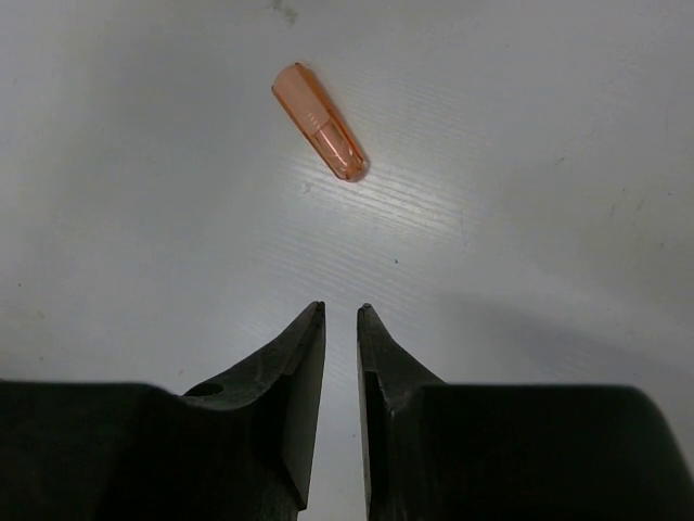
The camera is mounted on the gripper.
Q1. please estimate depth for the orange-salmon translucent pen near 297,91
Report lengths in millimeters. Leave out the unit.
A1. 271

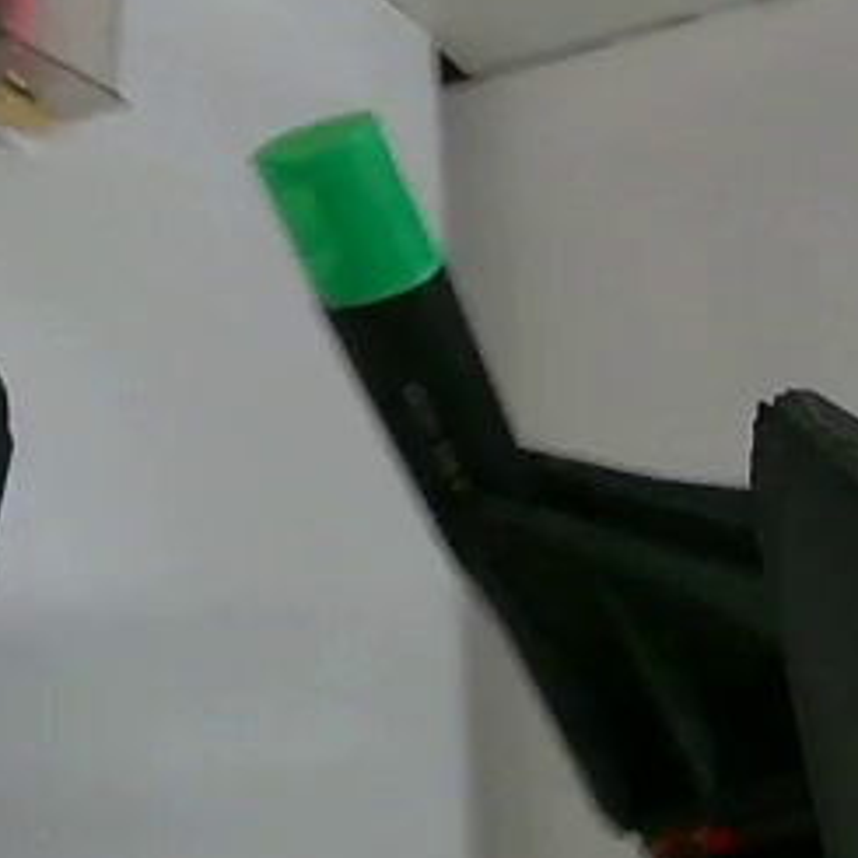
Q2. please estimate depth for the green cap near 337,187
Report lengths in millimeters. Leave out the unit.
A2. 234

